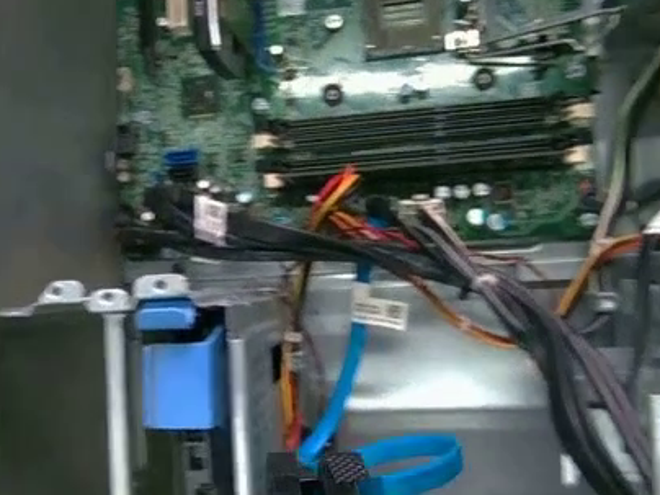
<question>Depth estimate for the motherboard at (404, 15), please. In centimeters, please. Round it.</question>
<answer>33</answer>
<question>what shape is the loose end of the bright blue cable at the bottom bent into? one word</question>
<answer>Loop</answer>
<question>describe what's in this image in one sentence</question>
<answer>The inside of an open computer case, with a green circuit board at the top and bundles of colored cables running across a metal chassis below it.</answer>
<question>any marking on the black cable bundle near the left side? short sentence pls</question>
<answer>Yes, it has a white label with small dark print wrapped on it.</answer>
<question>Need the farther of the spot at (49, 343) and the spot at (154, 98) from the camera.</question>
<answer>spot at (154, 98)</answer>
